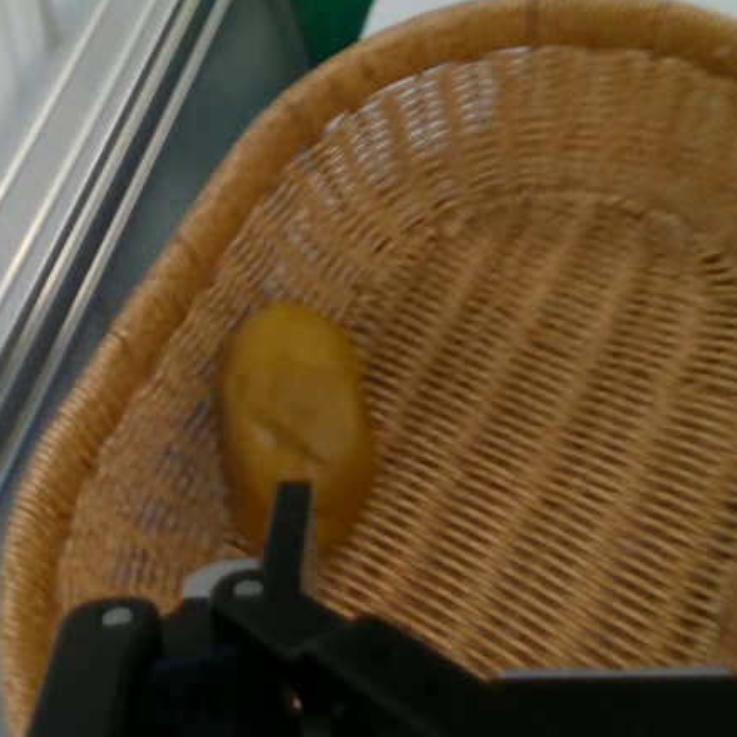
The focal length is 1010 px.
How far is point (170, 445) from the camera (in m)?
0.381
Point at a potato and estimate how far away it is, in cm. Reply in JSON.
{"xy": [292, 410], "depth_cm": 34.3}
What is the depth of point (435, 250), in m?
0.427
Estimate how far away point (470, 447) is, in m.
0.383
